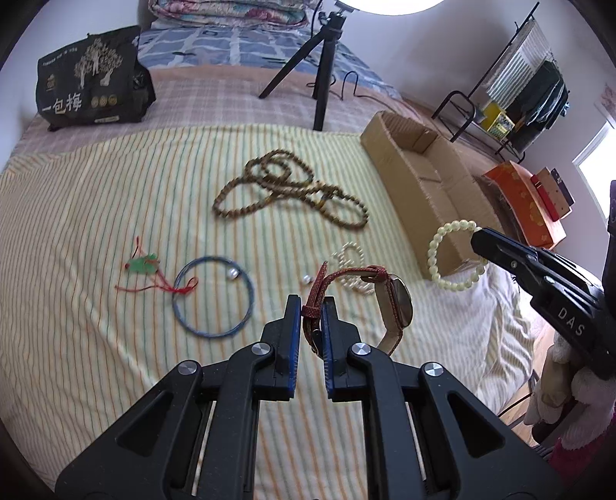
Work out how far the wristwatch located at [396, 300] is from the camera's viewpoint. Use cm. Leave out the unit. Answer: 12.0
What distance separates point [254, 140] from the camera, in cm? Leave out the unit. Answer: 28.4
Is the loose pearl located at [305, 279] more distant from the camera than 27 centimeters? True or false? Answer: False.
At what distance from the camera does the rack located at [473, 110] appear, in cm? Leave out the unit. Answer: 126.0
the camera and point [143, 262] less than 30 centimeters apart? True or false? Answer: True.
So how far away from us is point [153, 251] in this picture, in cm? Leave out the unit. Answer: 17.9
